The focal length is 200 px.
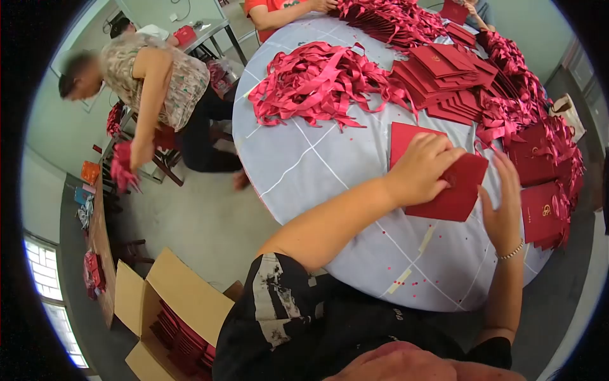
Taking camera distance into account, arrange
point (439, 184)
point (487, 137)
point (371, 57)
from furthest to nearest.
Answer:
point (371, 57) → point (487, 137) → point (439, 184)

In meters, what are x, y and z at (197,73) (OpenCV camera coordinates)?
(-0.523, -0.498, 0.592)

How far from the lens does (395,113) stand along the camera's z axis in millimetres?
417

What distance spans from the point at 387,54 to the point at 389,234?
555 mm

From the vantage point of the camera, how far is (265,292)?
215 mm

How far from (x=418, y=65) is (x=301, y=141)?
0.38m

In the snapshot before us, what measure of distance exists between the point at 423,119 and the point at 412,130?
0.06m

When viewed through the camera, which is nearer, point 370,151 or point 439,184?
point 439,184

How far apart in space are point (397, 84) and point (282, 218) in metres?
0.42

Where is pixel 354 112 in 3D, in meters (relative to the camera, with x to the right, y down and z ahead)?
(0.079, -0.187, 0.433)

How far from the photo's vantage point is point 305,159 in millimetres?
405

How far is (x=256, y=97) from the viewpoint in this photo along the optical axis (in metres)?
0.46

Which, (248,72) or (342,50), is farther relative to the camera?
(248,72)

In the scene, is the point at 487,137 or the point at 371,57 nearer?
the point at 487,137

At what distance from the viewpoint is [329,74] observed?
1.283 ft

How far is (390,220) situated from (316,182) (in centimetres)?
16.2

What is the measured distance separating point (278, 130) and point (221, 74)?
184.2cm

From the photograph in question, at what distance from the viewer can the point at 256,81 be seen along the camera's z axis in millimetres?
520

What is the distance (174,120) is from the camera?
623mm

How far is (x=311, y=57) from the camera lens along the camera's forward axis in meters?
0.40

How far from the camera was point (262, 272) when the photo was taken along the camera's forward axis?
24.3cm

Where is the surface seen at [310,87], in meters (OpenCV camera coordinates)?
(-0.024, -0.231, 0.392)

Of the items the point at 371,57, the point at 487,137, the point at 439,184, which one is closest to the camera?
the point at 439,184
